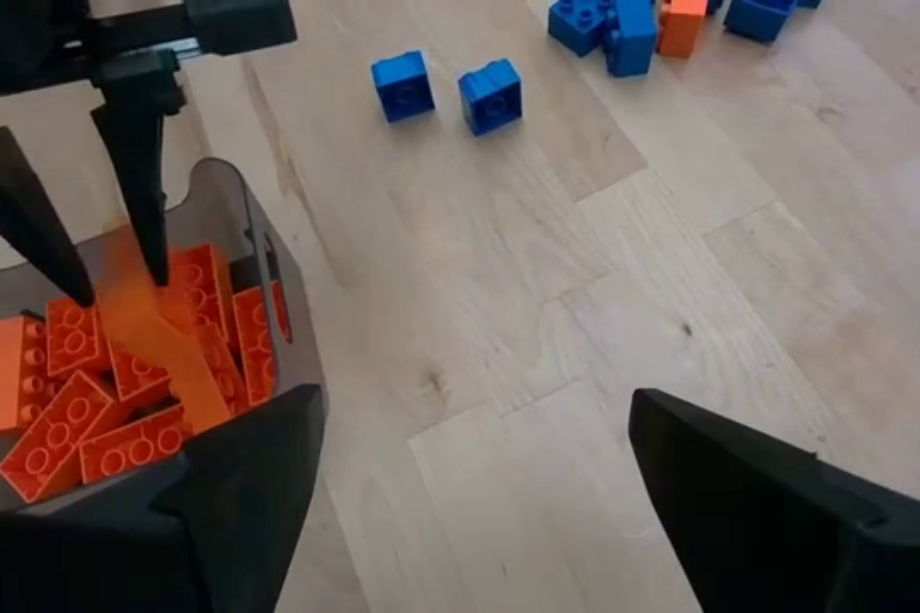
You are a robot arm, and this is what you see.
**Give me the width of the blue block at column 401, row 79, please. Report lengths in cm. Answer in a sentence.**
The width of the blue block at column 401, row 79 is 3.0 cm.

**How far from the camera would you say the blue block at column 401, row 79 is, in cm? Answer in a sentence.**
Along the camera's viewing axis, the blue block at column 401, row 79 is 32.4 cm out.

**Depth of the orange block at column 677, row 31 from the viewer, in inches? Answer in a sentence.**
Looking through the camera, the orange block at column 677, row 31 is about 12.6 in away.

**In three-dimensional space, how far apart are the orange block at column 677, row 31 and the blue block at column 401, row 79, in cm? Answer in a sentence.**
The estimated distance from the blue block at column 401, row 79 to the orange block at column 677, row 31 is 16.3 cm.

